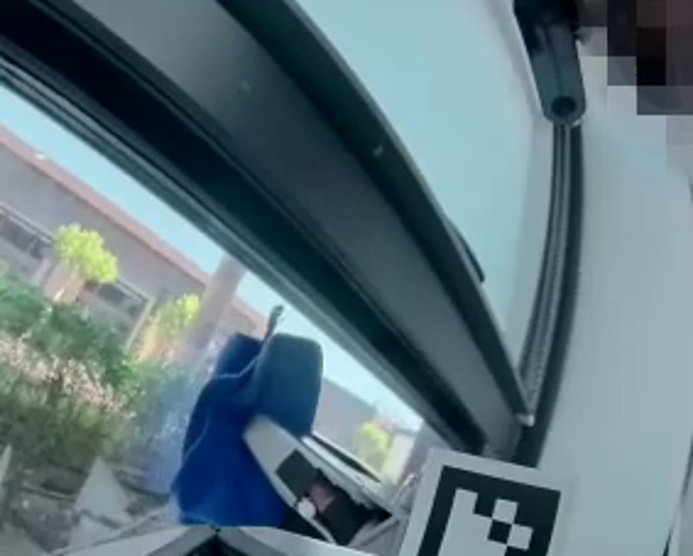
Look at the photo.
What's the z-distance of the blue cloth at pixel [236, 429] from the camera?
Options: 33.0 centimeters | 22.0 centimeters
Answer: 22.0 centimeters
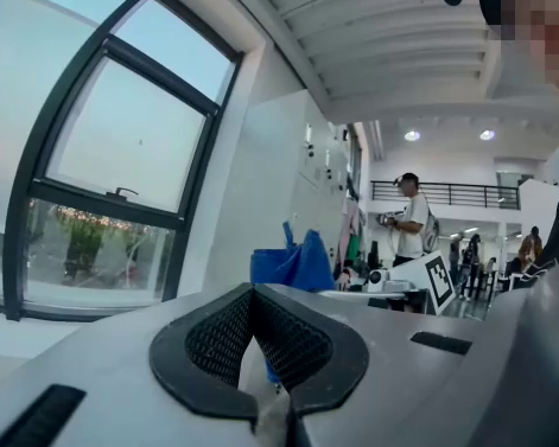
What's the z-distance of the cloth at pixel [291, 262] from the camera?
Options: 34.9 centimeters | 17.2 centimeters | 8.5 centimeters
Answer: 17.2 centimeters
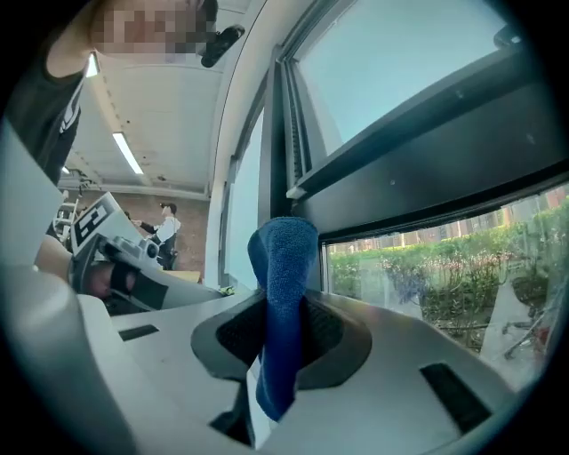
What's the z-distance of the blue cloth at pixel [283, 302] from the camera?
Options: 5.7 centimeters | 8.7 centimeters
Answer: 8.7 centimeters
